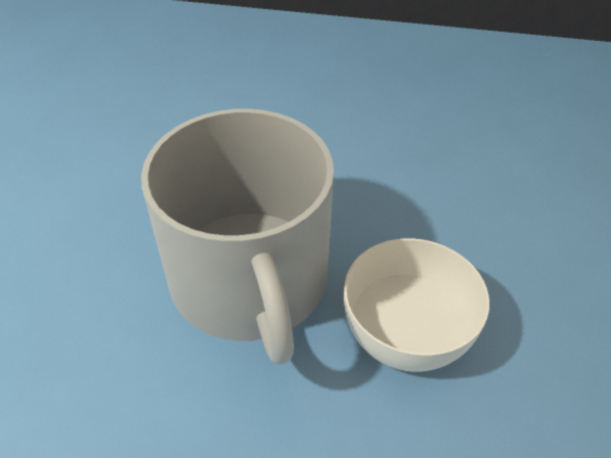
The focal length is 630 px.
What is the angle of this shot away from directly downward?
42°.
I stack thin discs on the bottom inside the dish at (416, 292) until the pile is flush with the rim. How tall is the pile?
2.4 cm.
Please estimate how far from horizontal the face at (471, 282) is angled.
84°.
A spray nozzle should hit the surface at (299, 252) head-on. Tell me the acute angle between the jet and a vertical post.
90°.
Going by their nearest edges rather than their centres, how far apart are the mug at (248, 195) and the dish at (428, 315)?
1.2 cm.
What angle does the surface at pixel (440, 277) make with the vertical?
22°.
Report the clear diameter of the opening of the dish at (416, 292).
6.8 cm.
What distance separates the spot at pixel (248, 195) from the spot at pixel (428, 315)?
12.2 cm.
